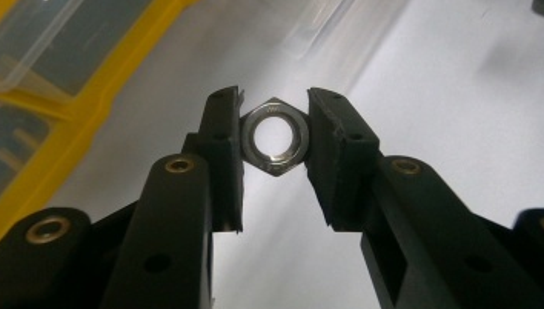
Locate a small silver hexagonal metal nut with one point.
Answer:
(275, 137)

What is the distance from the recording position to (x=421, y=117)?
232mm

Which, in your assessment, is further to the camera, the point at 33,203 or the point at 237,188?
the point at 33,203

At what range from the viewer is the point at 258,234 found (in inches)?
8.56

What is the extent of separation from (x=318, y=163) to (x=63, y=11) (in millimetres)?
111

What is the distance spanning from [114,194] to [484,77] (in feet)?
0.867

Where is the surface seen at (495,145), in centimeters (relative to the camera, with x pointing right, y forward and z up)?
(15.3, 23.5, 0.6)

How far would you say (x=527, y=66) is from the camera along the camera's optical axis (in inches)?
9.50

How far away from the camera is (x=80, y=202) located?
210 millimetres

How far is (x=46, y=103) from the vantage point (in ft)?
0.538

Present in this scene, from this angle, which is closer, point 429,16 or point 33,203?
point 33,203

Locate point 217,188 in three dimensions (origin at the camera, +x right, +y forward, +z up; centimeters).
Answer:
(-1.5, 9.0, -0.9)

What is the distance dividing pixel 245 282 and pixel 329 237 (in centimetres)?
6.2

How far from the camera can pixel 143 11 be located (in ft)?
0.640

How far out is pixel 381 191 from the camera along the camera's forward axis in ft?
0.261

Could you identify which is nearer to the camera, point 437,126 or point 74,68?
point 74,68

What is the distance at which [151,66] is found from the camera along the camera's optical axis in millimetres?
218

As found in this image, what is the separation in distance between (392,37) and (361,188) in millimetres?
180
